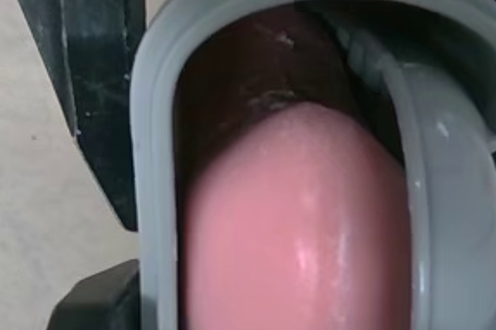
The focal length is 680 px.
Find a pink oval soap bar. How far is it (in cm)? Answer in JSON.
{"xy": [298, 230], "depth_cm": 6.3}
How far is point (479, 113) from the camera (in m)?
0.071
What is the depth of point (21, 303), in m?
0.142
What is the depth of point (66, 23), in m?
0.070
